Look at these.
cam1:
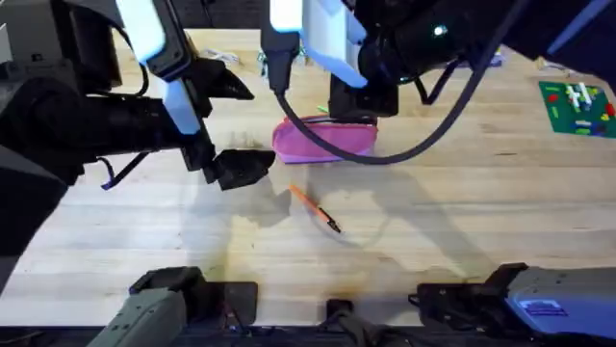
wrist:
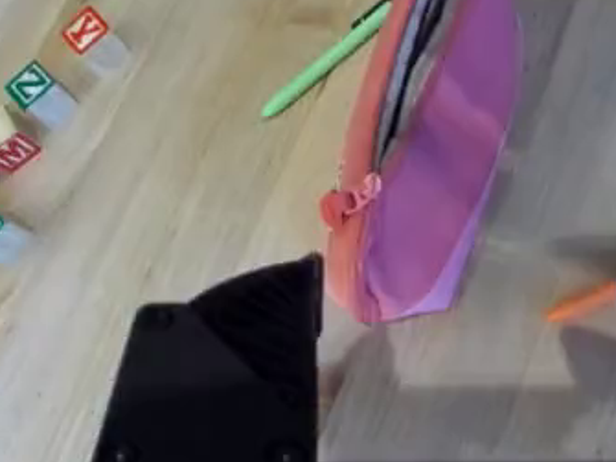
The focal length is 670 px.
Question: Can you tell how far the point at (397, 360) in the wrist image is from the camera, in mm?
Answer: 384 mm.

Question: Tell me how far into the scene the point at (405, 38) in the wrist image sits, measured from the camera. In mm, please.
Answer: 332 mm.

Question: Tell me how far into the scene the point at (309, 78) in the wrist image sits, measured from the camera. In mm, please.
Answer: 447 mm.

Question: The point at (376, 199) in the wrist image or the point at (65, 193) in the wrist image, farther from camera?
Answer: The point at (65, 193) in the wrist image.

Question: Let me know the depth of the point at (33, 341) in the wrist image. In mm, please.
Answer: 443 mm.

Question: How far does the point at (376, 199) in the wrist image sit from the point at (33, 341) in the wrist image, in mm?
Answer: 262 mm.

